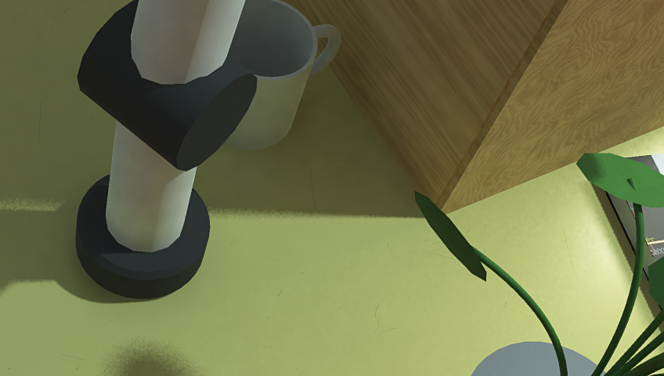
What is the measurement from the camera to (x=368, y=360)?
0.726 metres

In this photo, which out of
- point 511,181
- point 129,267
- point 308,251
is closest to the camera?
point 129,267

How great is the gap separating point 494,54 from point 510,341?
0.217 metres

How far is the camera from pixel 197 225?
0.712 meters

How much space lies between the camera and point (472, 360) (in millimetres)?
746

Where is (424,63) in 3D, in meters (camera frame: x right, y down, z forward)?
(0.066, -0.090, 0.749)

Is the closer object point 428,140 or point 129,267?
point 129,267

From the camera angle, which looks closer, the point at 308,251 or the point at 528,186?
the point at 308,251

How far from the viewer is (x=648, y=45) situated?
738 millimetres

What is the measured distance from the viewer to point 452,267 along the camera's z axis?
78.6 centimetres

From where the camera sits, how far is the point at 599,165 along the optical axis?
533 mm

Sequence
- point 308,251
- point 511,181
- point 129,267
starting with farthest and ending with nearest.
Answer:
point 511,181, point 308,251, point 129,267

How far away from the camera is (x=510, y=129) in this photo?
733 mm

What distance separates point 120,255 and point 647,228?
0.413m

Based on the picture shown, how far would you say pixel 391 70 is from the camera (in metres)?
0.789

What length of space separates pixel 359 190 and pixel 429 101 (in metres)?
0.094

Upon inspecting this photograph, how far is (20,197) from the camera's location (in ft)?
2.401

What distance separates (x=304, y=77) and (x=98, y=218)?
0.586ft

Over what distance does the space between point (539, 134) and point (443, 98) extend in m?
0.083

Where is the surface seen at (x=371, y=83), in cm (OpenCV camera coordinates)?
(3.1, -8.2, 81.9)

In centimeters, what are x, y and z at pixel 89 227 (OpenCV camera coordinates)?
(-16.0, 2.6, 69.2)

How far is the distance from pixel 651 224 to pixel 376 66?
0.252 m

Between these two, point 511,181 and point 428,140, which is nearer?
point 428,140
